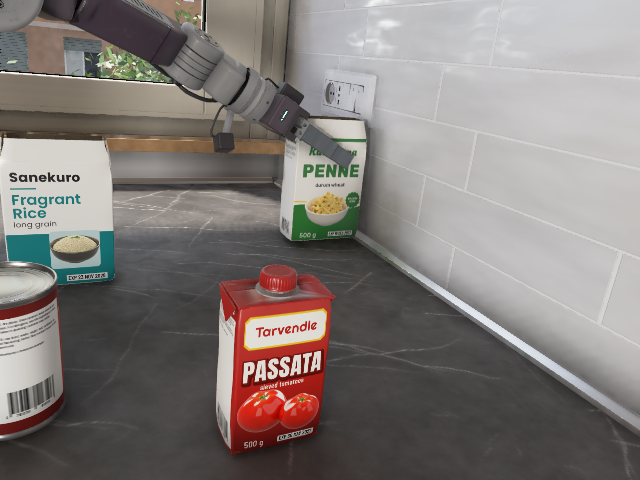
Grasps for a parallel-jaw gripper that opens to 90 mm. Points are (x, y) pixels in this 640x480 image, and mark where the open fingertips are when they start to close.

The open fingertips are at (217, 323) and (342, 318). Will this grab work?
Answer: Yes

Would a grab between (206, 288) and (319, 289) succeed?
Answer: No

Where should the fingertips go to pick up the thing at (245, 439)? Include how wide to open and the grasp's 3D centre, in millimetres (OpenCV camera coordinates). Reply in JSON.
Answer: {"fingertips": [[213, 313], [332, 306]], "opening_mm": 90, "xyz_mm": [-33, 51, 380]}

